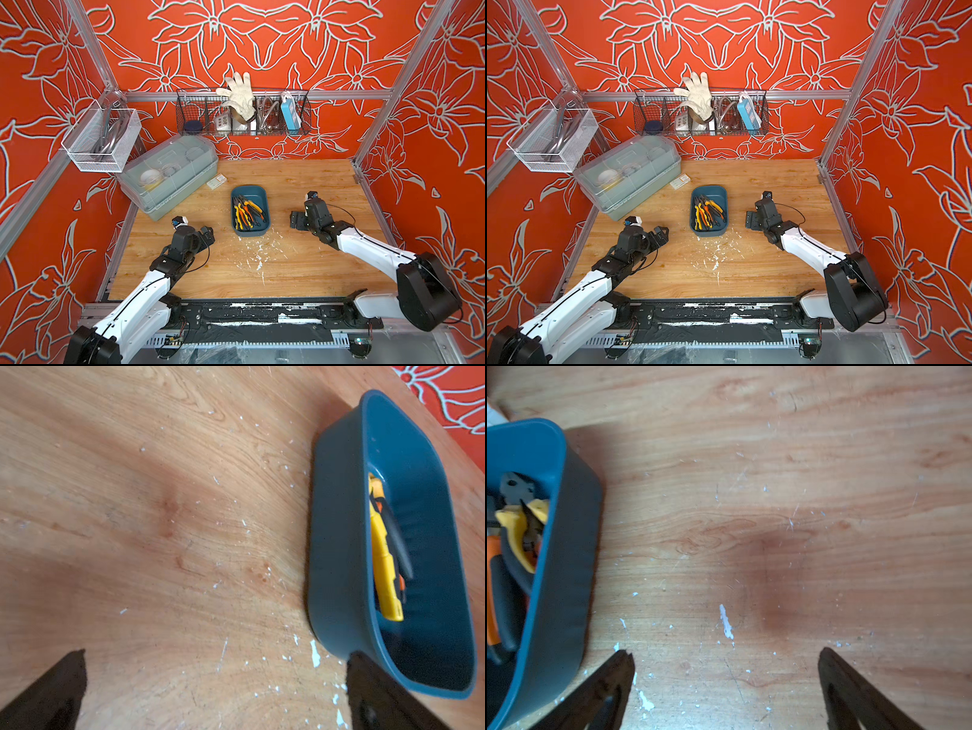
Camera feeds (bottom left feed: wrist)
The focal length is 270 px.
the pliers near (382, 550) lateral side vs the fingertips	right
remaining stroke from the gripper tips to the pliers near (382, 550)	15 centimetres
